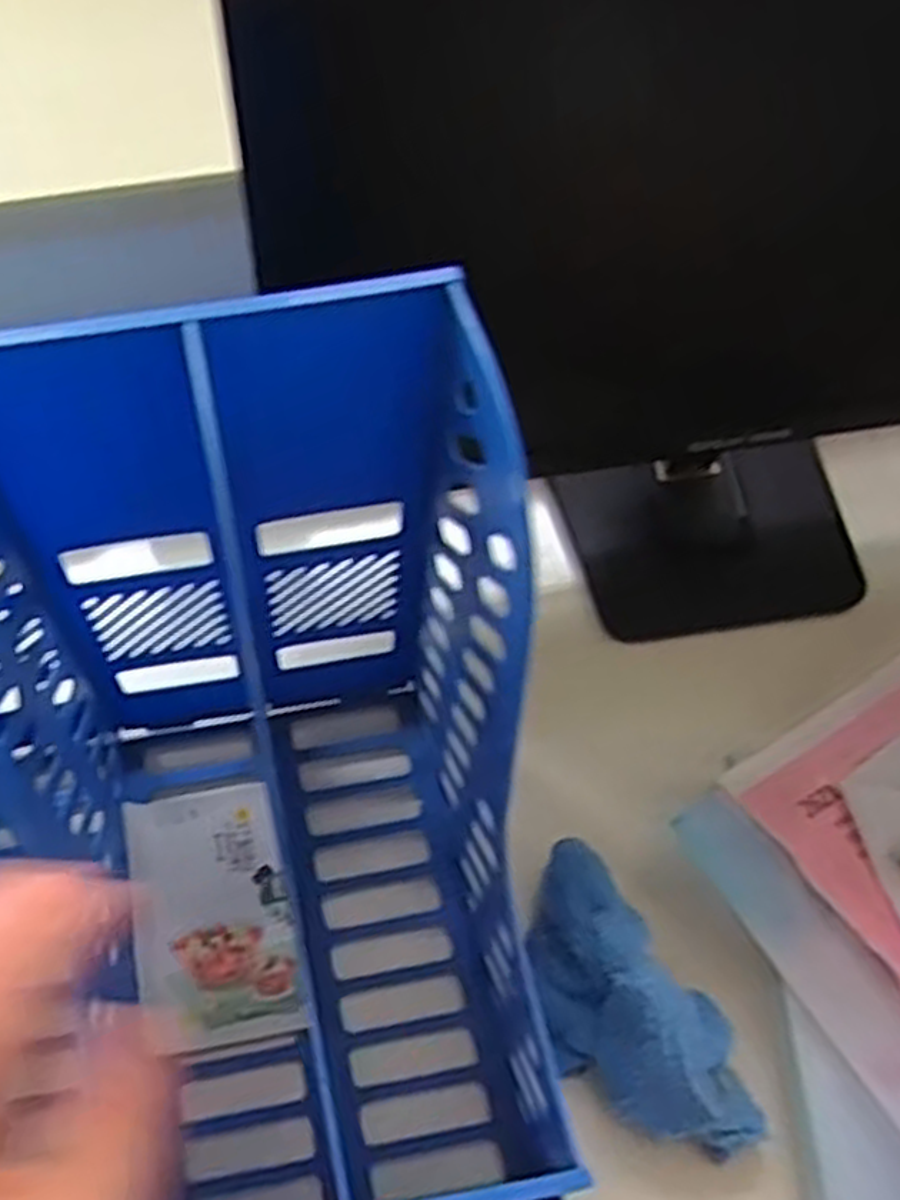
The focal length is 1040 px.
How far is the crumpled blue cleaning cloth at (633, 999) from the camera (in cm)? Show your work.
Opposite edges: (543, 869), (758, 1143)
True size ≈ 15.7 cm
Size in pixels = √((758 - 543)² + (1143 - 869)²) = 348 px
Depth = focal length × true size / size in pixels = 1040 × 15.7 / 348 = 46.9 cm
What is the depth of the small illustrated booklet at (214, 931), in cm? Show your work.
Opposite edges: (187, 793), (233, 1044)
True size ≈ 12.7 cm
Size in pixels = √((233 - 187)² + (1044 - 793)²) = 255 px
Depth = focal length × true size / size in pixels = 1040 × 12.7 / 255 = 51.8 cm
